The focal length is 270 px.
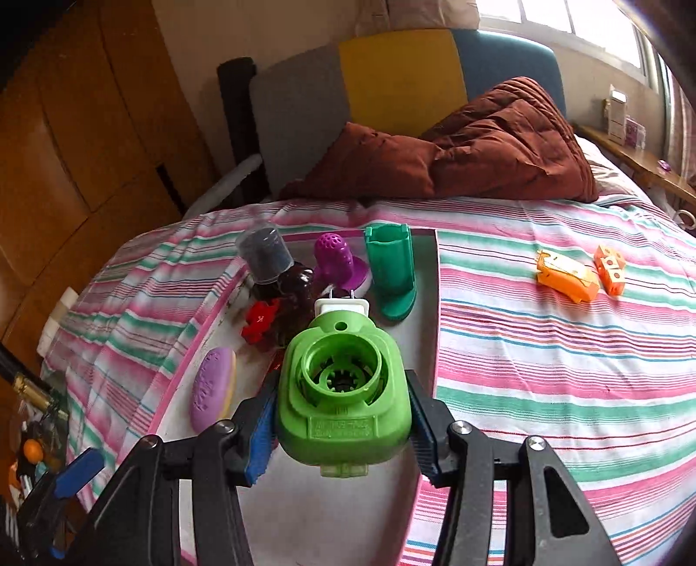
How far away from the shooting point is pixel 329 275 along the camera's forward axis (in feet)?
0.788

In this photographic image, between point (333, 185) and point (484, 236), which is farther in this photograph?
point (333, 185)

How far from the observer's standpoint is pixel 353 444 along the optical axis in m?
0.078

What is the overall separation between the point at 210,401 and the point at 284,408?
0.107m

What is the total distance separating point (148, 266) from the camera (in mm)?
422

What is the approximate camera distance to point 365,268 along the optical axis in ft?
0.834

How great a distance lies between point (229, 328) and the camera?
24.3 cm

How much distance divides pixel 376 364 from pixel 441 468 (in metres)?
0.042

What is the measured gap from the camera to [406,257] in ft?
0.636

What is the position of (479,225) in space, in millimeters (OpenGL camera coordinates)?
(160, 92, -273)

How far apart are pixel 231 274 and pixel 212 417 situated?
196mm

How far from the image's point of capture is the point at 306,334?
0.110 meters

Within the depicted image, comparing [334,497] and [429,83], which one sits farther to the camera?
[429,83]

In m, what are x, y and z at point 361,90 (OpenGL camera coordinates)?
(0.063, 0.681, -0.649)

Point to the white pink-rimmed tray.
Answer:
(429,304)

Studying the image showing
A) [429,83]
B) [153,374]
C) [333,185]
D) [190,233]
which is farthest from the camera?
[429,83]

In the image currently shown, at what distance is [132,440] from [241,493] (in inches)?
5.38

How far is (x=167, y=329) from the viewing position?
0.926 feet
